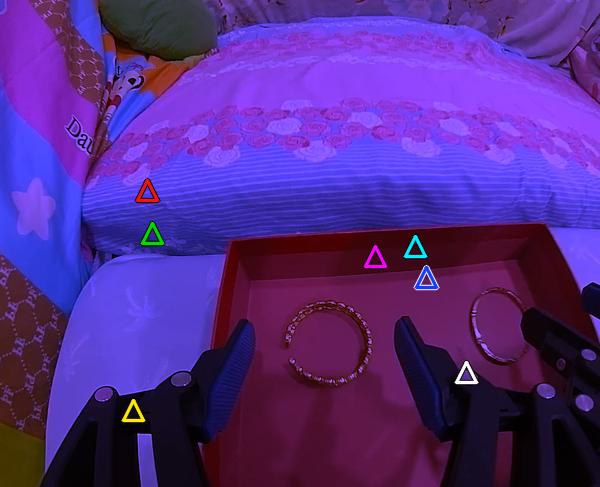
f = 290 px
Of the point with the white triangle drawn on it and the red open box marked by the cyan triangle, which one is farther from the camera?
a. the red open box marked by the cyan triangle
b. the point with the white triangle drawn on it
a
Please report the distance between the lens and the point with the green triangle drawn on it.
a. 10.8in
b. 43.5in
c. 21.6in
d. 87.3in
a
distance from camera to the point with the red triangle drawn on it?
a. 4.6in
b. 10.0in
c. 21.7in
b
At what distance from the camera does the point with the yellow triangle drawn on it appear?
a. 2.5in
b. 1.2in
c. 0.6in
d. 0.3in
a
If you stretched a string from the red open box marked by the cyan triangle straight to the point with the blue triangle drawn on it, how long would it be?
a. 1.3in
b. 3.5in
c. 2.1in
a
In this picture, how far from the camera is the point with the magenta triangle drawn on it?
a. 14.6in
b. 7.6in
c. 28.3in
b
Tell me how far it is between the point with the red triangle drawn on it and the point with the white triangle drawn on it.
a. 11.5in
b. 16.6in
a
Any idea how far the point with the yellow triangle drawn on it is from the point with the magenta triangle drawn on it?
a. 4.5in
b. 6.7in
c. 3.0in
b
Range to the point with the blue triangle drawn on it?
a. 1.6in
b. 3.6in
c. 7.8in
c
